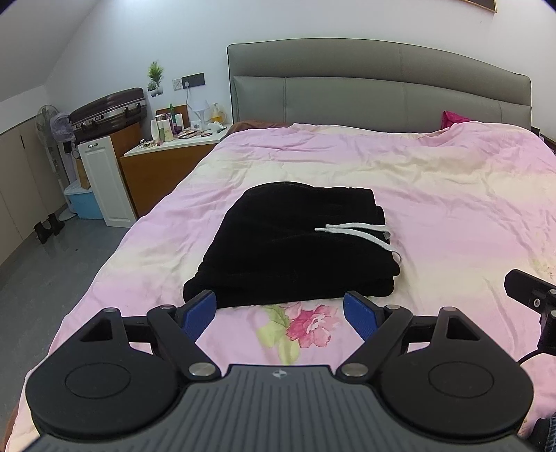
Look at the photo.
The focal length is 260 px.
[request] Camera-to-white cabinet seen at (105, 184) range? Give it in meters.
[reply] 1.470 m.
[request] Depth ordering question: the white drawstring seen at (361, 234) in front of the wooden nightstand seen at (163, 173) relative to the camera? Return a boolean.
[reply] True
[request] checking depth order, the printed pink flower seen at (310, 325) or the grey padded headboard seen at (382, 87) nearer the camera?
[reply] The printed pink flower.
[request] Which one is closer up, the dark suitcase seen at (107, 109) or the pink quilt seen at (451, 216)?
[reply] The pink quilt.
